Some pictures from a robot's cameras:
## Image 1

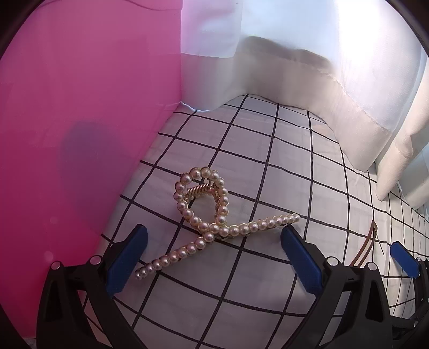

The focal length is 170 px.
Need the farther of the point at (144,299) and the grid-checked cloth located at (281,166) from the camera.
The grid-checked cloth located at (281,166).

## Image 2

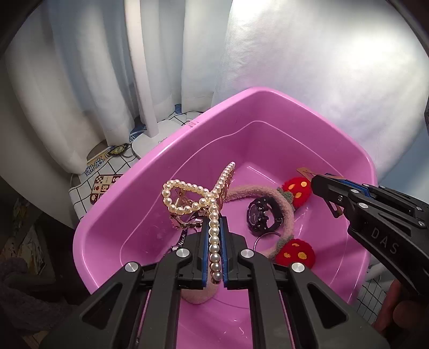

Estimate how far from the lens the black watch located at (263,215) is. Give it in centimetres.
Roughly 26.7 cm.

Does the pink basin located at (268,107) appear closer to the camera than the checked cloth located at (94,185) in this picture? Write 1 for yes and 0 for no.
1

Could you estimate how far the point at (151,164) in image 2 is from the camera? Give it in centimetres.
Roughly 14.8 cm.

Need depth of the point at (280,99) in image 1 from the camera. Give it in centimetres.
Roughly 20.0 cm.

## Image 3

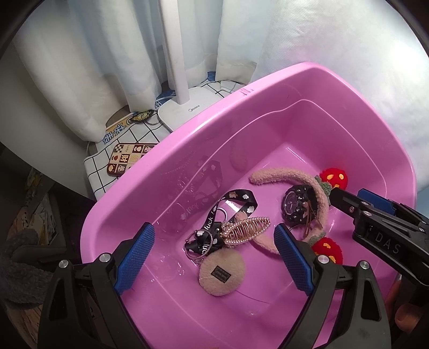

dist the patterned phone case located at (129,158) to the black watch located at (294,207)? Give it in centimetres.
Roughly 32.2 cm.

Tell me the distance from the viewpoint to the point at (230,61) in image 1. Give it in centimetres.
Roughly 14.4 cm.

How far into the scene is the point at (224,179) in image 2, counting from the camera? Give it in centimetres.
Roughly 14.2 cm.

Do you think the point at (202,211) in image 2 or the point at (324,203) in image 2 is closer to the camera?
The point at (202,211) in image 2.

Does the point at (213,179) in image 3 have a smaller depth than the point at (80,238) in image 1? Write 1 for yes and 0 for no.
0

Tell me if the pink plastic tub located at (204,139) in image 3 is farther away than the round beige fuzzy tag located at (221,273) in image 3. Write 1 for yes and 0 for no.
0

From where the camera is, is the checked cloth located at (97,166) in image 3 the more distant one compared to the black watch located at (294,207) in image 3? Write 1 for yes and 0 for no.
1

